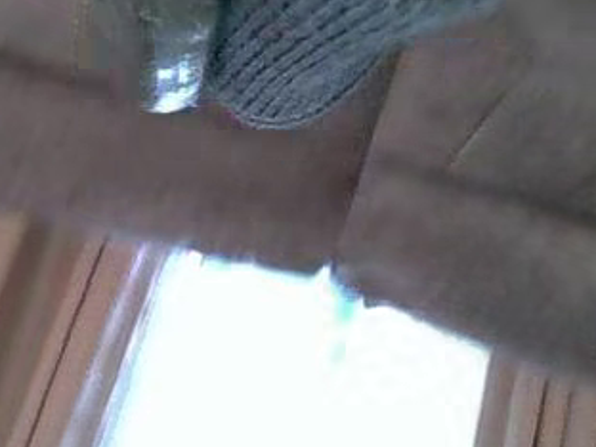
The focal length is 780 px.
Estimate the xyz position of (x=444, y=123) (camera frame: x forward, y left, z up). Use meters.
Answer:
(0.900, -0.165, 0.116)

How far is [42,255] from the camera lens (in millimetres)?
1104

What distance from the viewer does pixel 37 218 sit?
36.50 inches

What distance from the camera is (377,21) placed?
6.3 cm

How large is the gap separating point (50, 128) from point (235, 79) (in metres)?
0.915

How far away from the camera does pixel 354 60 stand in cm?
7.1

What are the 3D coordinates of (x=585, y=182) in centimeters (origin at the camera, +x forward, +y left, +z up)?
(91.9, -32.2, 5.0)

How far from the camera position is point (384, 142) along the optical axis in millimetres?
914

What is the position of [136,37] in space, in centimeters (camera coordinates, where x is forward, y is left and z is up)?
(7.2, 1.6, 1.8)

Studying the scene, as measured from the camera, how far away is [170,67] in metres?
0.077

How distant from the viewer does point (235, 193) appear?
3.184ft

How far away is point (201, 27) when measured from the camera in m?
0.068

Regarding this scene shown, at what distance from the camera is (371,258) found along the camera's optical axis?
3.116 feet
